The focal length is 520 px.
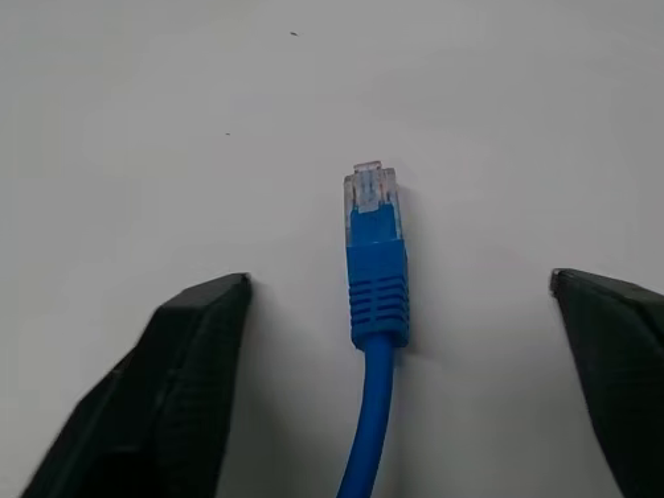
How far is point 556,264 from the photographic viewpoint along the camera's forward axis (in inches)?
4.16

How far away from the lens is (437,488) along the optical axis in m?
0.084

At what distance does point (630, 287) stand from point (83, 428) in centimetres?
8.2

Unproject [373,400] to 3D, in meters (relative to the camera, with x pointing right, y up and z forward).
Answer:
(0.007, -0.024, 0.081)

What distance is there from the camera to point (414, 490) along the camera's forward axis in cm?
8.4

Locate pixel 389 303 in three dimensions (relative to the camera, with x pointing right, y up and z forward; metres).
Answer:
(0.010, -0.009, 0.090)

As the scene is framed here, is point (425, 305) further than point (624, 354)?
Yes

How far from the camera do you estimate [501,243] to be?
0.358 feet

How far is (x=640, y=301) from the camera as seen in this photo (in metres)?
0.073

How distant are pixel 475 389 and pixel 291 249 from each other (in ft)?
0.151

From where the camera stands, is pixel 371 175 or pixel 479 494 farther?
pixel 371 175

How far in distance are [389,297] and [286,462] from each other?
0.033 metres

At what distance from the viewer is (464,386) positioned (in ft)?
0.305

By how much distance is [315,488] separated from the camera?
0.085 metres

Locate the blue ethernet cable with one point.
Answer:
[376,322]

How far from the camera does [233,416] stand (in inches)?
3.59

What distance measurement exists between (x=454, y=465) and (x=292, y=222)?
0.190 ft

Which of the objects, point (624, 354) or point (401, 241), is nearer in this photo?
point (624, 354)
